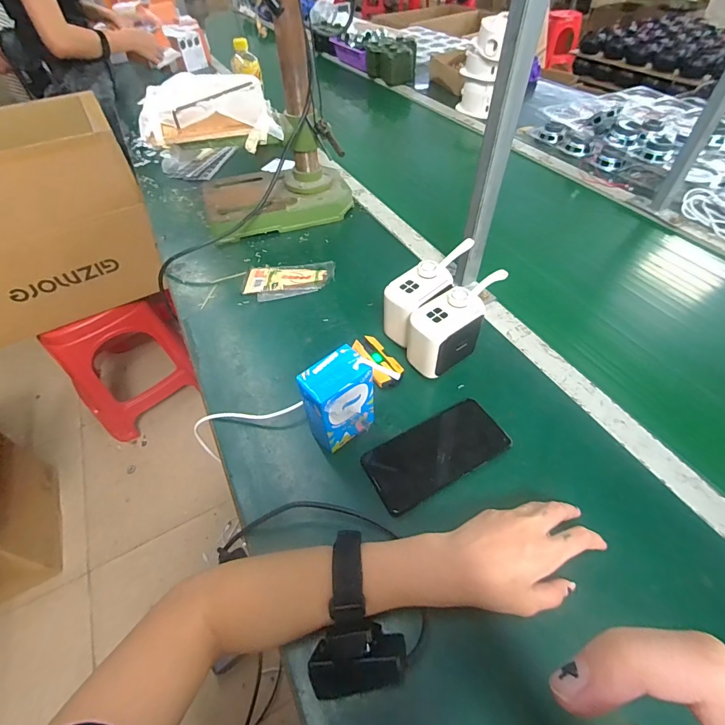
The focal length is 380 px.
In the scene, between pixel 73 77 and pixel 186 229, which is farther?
pixel 73 77

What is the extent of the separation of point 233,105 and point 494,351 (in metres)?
0.54

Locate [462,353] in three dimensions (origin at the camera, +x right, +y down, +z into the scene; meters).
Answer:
(0.128, -0.012, 0.487)

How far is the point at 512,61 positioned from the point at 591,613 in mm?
518

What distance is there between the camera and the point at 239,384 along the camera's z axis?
500 mm

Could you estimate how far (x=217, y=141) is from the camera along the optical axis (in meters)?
0.60

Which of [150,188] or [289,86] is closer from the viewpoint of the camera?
[289,86]

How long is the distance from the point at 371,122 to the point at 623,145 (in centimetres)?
92.3

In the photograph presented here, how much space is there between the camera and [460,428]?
439 mm

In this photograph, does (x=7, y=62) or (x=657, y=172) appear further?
(x=7, y=62)

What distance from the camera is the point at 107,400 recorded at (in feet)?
4.32

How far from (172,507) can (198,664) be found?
1.07 metres

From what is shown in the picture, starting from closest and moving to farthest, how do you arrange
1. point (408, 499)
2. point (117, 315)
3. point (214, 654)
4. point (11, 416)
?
point (214, 654) < point (408, 499) < point (117, 315) < point (11, 416)

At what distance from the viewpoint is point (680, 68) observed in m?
1.89

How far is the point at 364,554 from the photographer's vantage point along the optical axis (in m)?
0.32

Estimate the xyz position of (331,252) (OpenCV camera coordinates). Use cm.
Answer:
(-5.5, -20.0, 68.5)

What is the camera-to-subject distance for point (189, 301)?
23.87 inches

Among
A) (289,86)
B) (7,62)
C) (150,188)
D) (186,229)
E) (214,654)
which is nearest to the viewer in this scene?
(214,654)

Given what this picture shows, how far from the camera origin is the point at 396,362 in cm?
49.1

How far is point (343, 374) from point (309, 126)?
1.726 ft

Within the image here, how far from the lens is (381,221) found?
74.2 cm

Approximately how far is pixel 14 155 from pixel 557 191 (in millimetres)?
1270

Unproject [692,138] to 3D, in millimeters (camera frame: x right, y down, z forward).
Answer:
(552, -375, 614)
